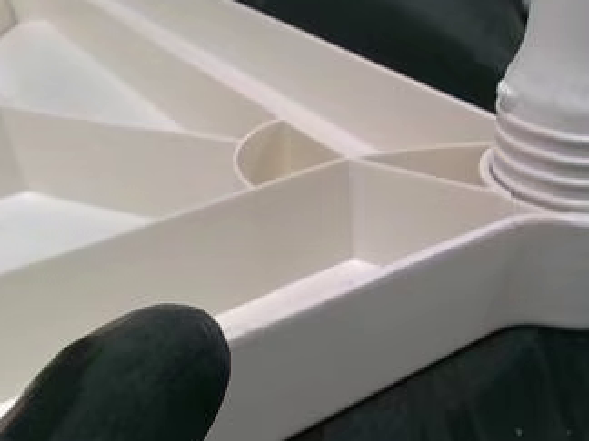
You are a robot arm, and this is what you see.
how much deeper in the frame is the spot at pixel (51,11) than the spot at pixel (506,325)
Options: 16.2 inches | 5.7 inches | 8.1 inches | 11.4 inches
8.1 inches
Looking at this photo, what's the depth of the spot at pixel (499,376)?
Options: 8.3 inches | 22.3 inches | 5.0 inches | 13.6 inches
5.0 inches
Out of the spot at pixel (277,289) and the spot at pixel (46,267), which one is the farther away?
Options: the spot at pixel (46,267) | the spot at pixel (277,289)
the spot at pixel (277,289)
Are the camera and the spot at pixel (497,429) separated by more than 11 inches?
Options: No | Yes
No
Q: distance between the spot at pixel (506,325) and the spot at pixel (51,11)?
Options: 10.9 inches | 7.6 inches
10.9 inches
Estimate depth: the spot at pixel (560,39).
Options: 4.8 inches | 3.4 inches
4.8 inches
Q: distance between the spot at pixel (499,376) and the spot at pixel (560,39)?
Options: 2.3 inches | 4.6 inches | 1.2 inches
2.3 inches
